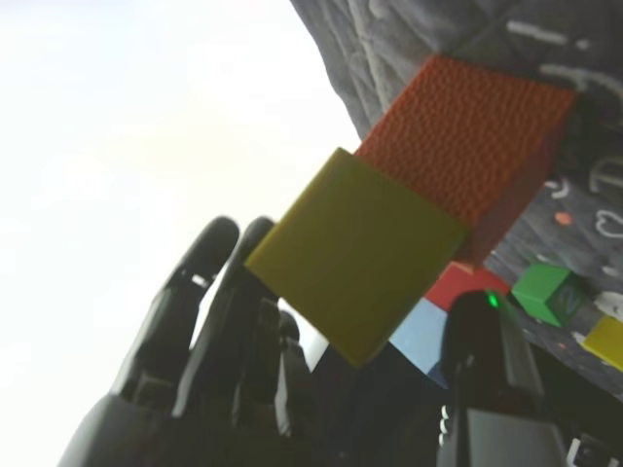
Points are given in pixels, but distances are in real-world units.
Compute the norm of the vector from point x=568, y=117 to point x=322, y=244. 7.5cm.
I want to know how far point x=402, y=285 is from the camera. 8.3cm.
Estimate how far from the lens point x=568, y=117 is. 8.8cm.
how far is it point x=370, y=245 to point x=395, y=229 0.8cm.
